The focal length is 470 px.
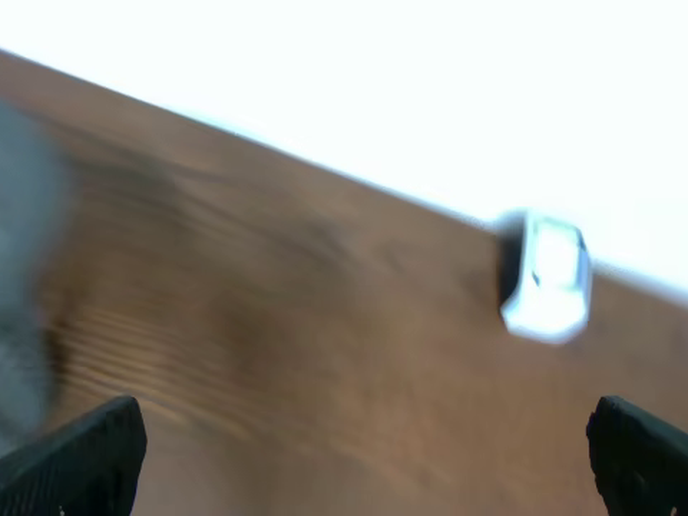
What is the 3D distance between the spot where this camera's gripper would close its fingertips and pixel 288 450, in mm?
369

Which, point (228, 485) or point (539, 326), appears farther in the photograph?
point (539, 326)

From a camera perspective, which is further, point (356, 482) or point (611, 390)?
point (611, 390)

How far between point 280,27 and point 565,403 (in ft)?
1.724

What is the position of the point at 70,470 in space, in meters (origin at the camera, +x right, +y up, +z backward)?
(-0.044, -0.035, -0.077)

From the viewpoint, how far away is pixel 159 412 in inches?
16.45

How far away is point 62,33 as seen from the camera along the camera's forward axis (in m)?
0.526

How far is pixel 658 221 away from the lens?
58.1cm

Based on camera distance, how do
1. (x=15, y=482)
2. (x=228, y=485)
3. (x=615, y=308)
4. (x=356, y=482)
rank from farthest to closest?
(x=615, y=308) → (x=356, y=482) → (x=228, y=485) → (x=15, y=482)

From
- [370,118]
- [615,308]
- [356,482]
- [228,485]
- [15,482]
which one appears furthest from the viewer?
[615,308]

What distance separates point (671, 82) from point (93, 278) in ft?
1.942

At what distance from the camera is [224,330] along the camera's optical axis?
47.1cm

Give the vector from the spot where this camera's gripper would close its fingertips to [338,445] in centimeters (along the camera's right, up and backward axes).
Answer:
(-0.7, -14.5, -35.0)

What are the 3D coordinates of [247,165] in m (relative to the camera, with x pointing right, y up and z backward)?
(-0.119, 0.115, -0.584)

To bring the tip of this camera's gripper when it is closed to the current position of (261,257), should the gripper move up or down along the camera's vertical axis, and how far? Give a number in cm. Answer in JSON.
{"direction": "up", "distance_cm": 3.5}

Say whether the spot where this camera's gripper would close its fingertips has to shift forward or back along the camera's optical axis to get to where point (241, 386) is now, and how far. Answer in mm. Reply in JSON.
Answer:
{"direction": "forward", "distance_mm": 354}

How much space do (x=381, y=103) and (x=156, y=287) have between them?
30.9cm

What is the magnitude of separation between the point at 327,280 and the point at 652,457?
46.9 cm

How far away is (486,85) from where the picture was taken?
0.474 metres

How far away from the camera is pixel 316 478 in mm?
426

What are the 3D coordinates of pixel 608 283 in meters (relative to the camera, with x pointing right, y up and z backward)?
(0.390, -0.037, -0.667)

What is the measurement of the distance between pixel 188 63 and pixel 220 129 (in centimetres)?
9.3

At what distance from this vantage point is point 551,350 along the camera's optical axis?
57.4cm

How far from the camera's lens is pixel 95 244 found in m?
0.478

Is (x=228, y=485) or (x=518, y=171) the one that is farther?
(x=518, y=171)

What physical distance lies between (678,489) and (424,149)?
1.718 feet

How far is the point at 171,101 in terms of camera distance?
0.575 metres
